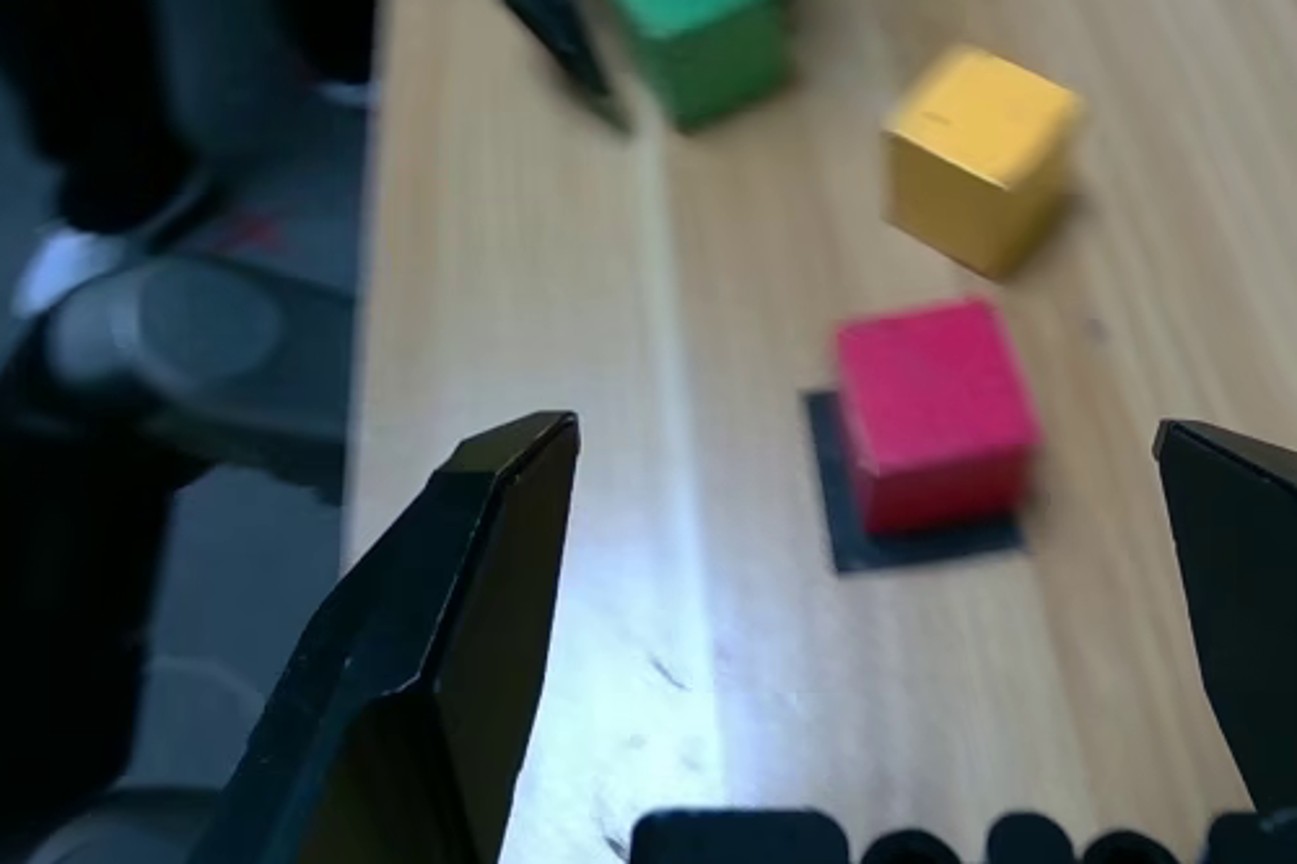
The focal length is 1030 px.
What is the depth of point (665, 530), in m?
0.265
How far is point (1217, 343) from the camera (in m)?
0.283
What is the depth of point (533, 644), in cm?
10.7
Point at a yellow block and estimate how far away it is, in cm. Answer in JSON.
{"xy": [984, 131], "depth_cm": 27.9}
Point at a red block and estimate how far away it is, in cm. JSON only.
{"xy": [932, 390], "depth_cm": 24.1}
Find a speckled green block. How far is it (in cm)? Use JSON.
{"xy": [701, 6], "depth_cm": 30.7}
